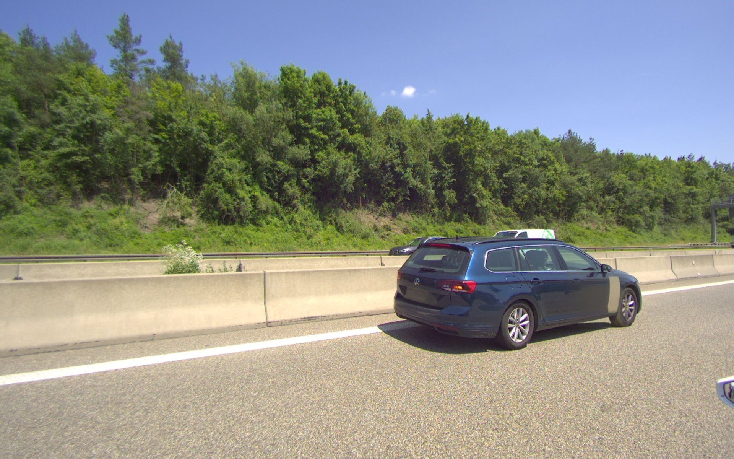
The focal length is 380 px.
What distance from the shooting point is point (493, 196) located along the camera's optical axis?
53.1 metres

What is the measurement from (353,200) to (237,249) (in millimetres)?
16614

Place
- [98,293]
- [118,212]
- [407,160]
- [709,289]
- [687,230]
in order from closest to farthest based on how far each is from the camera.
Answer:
[98,293] → [709,289] → [118,212] → [407,160] → [687,230]

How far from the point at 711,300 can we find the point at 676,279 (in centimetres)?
437

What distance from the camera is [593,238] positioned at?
56074 millimetres

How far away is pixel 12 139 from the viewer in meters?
26.4

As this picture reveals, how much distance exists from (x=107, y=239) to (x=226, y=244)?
756 cm

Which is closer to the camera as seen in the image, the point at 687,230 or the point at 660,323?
the point at 660,323

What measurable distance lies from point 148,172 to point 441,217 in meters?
31.4

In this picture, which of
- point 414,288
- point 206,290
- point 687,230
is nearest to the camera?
point 414,288

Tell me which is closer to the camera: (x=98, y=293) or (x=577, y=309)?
(x=98, y=293)

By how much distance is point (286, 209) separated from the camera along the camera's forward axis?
1464 inches

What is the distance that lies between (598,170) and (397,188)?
4594 cm

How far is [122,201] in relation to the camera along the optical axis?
30.0 metres

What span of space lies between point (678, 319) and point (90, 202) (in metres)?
35.1

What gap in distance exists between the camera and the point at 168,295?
17.6 feet

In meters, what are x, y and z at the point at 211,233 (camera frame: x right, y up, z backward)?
(-12.39, -0.09, -29.45)

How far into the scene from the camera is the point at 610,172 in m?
70.2

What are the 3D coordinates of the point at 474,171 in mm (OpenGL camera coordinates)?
(14219, 7953, -51189)

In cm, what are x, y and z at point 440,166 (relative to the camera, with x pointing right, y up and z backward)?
(858, 768, -4568)

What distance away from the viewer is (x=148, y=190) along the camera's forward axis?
32.4 m

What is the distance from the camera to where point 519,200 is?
2117 inches

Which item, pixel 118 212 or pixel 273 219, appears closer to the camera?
pixel 118 212
